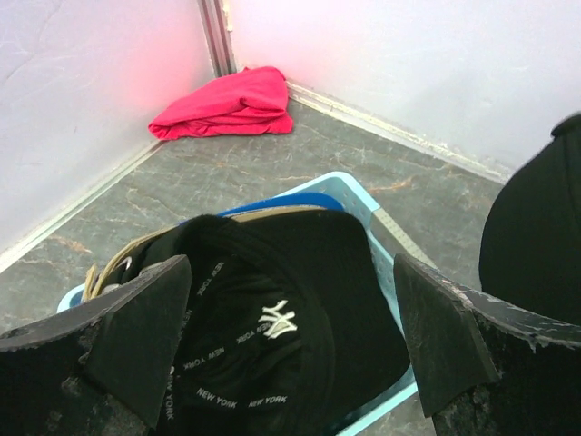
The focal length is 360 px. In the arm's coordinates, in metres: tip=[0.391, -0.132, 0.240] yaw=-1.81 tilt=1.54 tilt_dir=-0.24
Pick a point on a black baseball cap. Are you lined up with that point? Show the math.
Black baseball cap: at (291, 342)
Spot straight below the gripper: (290, 376)
Offset right in the image ≈ 0.001 m
Offset up in the image ≈ 0.029 m
Image right, in the arm's axes = (cos(yaw), sin(yaw)) = (cos(-1.81), sin(-1.81)) = (-0.237, -0.972)
Image up, in the arm's axes = (-sin(yaw), cos(yaw)) = (0.972, -0.237)
Move = offset right × image right + offset up × image up = 0.001 × (-0.237, -0.972) + 0.029 × (0.972, -0.237) = (0.028, -0.008) m
Target = tip + move = (0.391, -0.132) + (0.028, -0.008) = (0.419, -0.140) m
Length of the move = √(0.028² + (-0.008)²) = 0.029 m
Lined up (within 0.02 m)? 0.029 ≥ 0.02, so no
